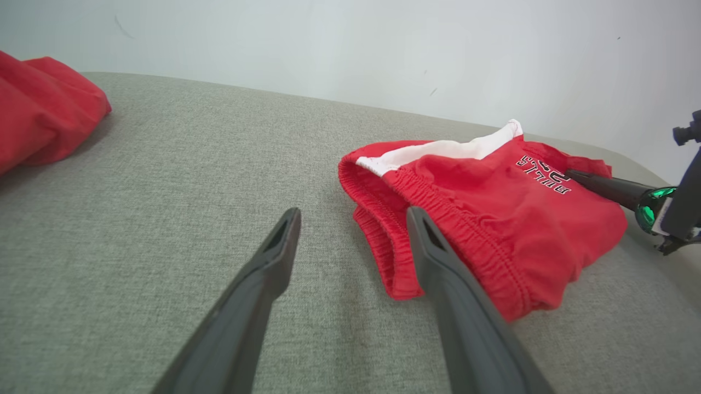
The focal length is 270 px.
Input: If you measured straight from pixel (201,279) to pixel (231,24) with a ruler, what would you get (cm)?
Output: 46.2 centimeters.
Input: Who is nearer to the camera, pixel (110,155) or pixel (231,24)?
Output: Pixel (110,155).
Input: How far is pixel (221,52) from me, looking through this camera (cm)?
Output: 44.3 centimeters.
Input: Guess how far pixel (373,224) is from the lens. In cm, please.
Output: 16.2 centimeters.
